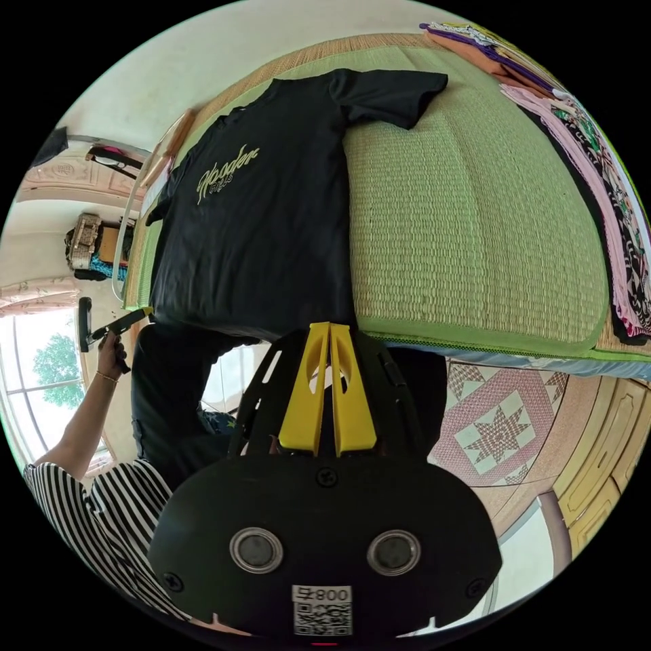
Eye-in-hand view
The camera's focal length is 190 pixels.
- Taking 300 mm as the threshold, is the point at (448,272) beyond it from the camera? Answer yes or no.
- no
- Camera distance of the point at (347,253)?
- roughly 22.3 cm
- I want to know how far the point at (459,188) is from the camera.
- roughly 16.0 cm
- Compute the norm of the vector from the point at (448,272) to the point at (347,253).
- roughly 12.0 cm
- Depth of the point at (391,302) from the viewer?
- roughly 20.5 cm
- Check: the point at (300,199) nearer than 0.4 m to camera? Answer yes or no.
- yes
